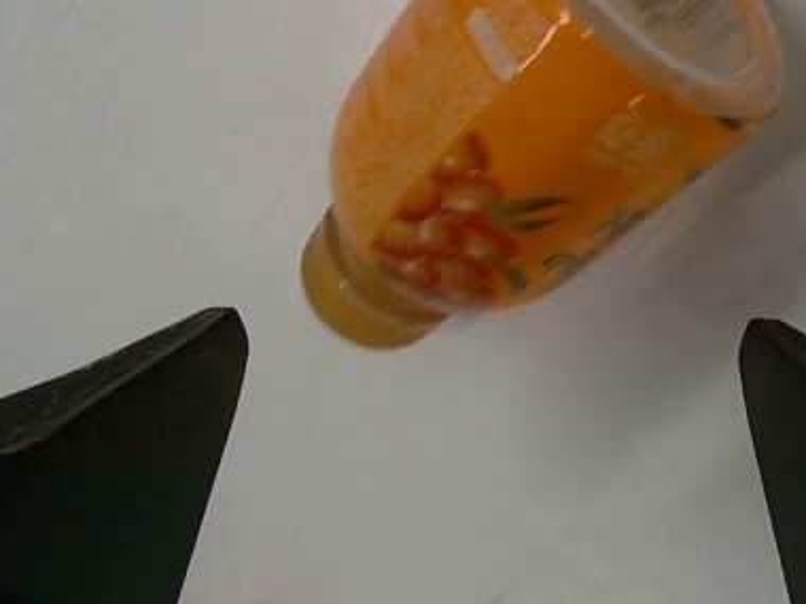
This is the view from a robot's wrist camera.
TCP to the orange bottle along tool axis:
0.016 meters
